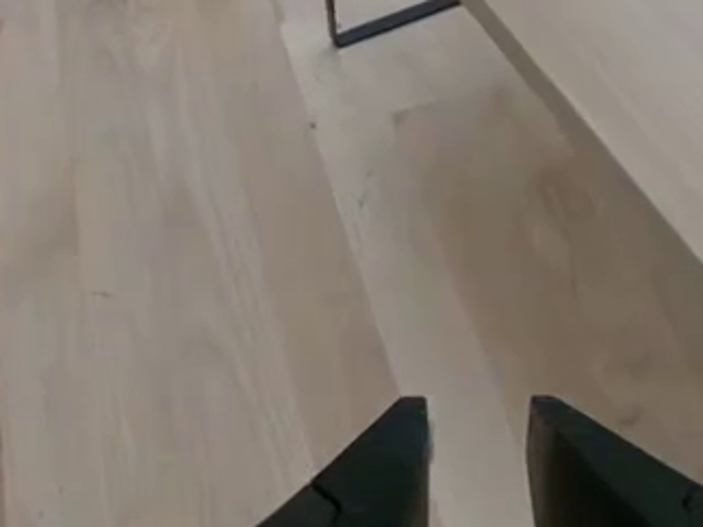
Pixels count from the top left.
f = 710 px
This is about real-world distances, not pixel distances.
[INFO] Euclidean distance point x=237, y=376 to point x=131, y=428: 0.05m.
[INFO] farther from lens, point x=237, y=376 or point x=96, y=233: Point x=96, y=233.
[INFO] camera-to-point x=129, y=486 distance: 0.32m.
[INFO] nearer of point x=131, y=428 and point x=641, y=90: Point x=641, y=90.
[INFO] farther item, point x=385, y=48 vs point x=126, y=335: Point x=385, y=48.
